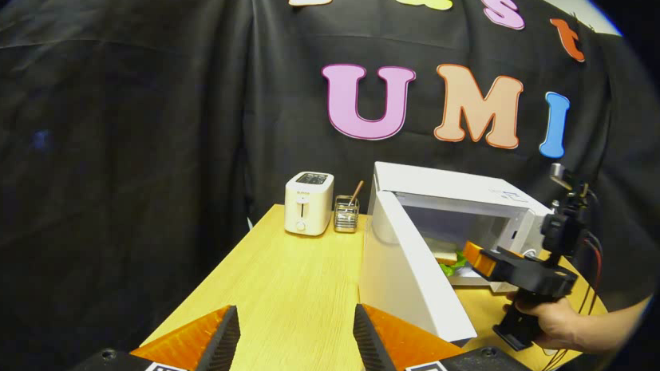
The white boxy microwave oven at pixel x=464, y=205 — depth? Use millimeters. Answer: 428
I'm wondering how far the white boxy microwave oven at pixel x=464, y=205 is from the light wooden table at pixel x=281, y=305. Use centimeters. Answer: 40.1
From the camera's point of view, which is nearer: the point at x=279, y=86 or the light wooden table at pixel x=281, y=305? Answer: light wooden table at pixel x=281, y=305
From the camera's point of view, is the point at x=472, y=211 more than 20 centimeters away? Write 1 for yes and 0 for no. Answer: 1
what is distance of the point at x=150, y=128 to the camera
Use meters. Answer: 0.476
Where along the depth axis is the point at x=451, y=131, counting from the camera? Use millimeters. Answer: 789
